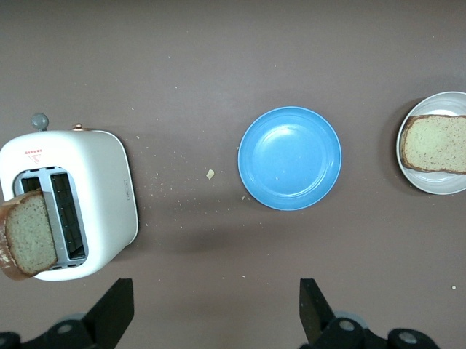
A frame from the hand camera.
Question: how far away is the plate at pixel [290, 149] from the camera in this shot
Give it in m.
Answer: 0.547 m

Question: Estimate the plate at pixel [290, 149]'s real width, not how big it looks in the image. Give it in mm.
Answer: 197 mm

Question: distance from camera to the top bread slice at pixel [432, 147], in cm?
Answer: 54.0 cm

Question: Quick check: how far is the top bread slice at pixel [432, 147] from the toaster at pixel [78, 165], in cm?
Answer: 62.1 cm

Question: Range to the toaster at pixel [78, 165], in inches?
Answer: 15.5 in

